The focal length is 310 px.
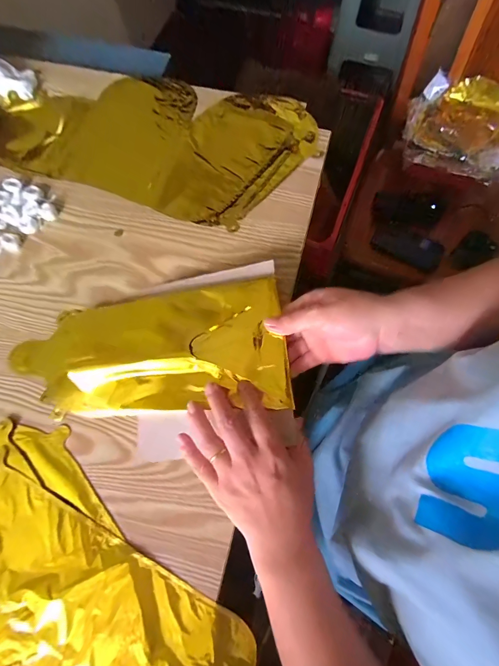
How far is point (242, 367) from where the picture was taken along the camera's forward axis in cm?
31.7

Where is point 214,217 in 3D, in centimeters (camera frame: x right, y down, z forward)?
(-4.0, -14.0, 40.5)

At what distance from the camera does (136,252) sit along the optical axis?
15.85 inches

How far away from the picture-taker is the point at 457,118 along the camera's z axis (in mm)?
736

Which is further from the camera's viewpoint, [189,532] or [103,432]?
[103,432]

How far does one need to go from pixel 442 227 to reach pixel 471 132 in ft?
0.677

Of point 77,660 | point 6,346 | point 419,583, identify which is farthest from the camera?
point 6,346

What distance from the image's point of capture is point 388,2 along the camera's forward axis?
4.442 ft

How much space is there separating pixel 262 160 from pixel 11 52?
1.351 ft

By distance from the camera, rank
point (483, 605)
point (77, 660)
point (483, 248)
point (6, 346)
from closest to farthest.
point (483, 605), point (77, 660), point (6, 346), point (483, 248)

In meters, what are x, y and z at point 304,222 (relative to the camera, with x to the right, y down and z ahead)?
(0.071, -0.134, 0.390)

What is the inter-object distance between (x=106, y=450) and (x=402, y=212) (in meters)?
0.826

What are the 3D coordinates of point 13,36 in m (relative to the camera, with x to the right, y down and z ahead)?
(-0.330, -0.416, 0.515)

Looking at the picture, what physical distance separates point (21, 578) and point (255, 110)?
0.597 m

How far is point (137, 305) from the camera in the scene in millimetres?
350

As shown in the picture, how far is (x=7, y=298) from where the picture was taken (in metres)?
0.402

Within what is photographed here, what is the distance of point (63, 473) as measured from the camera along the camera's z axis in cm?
32.0

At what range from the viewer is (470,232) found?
751mm

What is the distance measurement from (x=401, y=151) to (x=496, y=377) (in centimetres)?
73.2

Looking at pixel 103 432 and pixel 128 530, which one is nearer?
pixel 128 530

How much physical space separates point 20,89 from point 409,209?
30.60 inches

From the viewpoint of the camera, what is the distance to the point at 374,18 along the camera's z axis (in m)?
1.402

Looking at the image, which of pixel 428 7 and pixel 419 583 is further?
pixel 428 7
